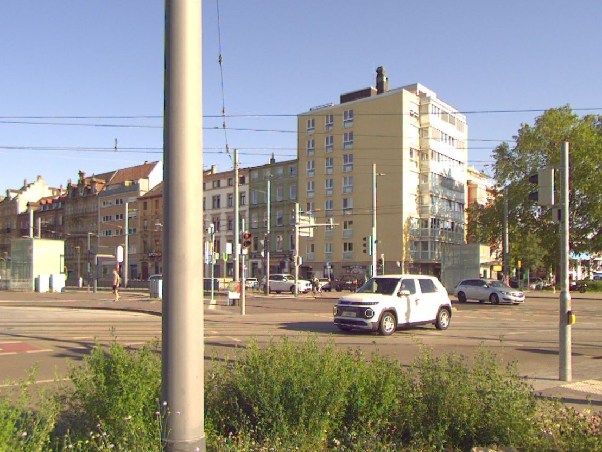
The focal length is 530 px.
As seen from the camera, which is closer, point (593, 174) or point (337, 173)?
point (593, 174)

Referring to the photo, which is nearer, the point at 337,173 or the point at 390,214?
the point at 390,214

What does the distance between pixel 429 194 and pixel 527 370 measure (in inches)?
2402

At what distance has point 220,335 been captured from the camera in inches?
495

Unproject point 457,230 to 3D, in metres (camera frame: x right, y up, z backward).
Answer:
(21.25, -0.62, -74.96)

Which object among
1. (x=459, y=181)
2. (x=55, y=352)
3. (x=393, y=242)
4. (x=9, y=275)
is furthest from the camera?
(x=459, y=181)

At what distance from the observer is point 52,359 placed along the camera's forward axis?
348 inches

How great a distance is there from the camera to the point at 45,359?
8776 millimetres

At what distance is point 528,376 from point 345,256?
60.2m

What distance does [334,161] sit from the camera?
7024cm

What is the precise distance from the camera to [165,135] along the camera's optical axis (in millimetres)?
3531

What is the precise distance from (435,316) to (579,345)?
4623mm

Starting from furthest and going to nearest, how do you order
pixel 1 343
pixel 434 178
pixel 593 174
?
pixel 434 178 → pixel 593 174 → pixel 1 343

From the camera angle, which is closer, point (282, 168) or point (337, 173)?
point (337, 173)

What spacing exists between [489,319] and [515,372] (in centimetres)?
989

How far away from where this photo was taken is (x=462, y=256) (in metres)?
47.8

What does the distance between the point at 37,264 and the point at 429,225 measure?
4541 centimetres

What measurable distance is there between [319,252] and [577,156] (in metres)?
30.8

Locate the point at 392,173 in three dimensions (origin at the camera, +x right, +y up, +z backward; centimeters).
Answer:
(1071, 597, -6523)

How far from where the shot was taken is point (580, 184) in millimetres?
59089

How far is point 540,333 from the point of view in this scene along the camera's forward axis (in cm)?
1383

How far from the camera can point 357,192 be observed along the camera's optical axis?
67.9m

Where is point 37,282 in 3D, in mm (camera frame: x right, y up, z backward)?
(-20989, -4302, -41054)
